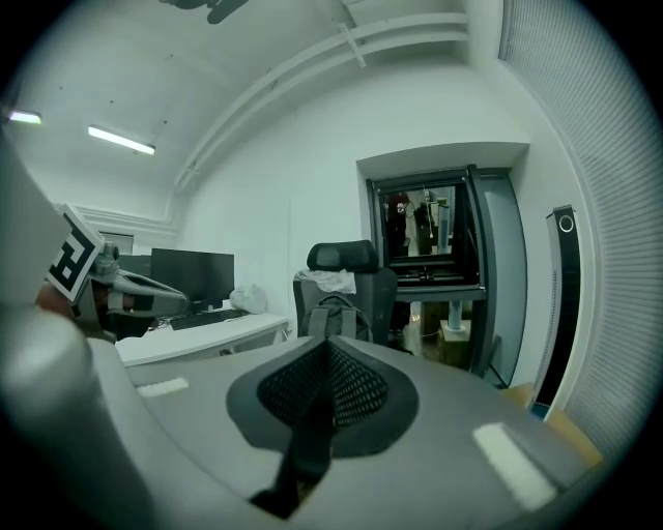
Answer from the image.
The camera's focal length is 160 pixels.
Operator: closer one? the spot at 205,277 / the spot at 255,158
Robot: The spot at 205,277
